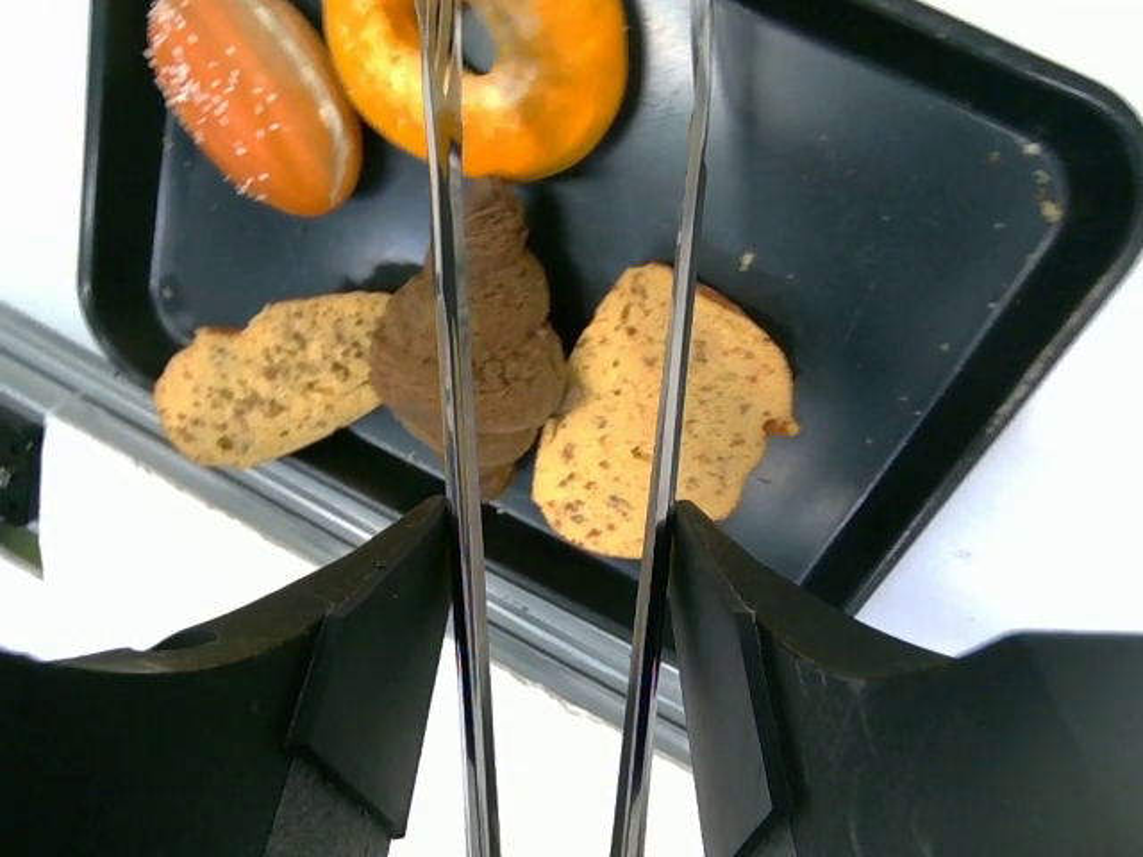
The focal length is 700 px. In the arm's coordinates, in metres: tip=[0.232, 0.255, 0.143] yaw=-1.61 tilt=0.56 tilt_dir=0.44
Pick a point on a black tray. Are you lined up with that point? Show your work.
Black tray: at (922, 195)
Spot straight below the gripper: (656, 371)
Offset right in the image ≈ 0.079 m
Offset up in the image ≈ 0.058 m
Image right, in the arm's axes = (cos(yaw), sin(yaw)) = (cos(-1.61), sin(-1.61)) = (-0.039, -0.999)
Image up, in the arm's axes = (-sin(yaw), cos(yaw)) = (0.999, -0.039)
Move = offset right × image right + offset up × image up = 0.079 × (-0.039, -0.999) + 0.058 × (0.999, -0.039) = (0.055, -0.081) m
Target = tip + move = (0.232, 0.255) + (0.055, -0.081) = (0.287, 0.174) m
Length of the move = √(0.055² + (-0.081)²) = 0.098 m
Lined up (within 0.02 m)? 0.098 ≥ 0.02, so no
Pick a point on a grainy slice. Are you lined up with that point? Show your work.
Grainy slice: at (243, 397)
Spot straight below the gripper: (656, 371)
Offset right in the image ≈ -0.156 m
Offset up in the image ≈ -0.018 m
Image right, in the arm's axes = (cos(yaw), sin(yaw)) = (cos(-1.61), sin(-1.61)) = (-0.039, -0.999)
Image up, in the arm's axes = (-sin(yaw), cos(yaw)) = (0.999, -0.039)
Move = offset right × image right + offset up × image up = -0.156 × (-0.039, -0.999) + (-0.018) × (0.999, -0.039) = (-0.012, 0.157) m
Target = tip + move = (0.232, 0.255) + (-0.012, 0.157) = (0.220, 0.412) m
Length of the move = √((-0.012)² + 0.157²) = 0.157 m
Lined up (within 0.02 m)? 0.157 ≥ 0.02, so no
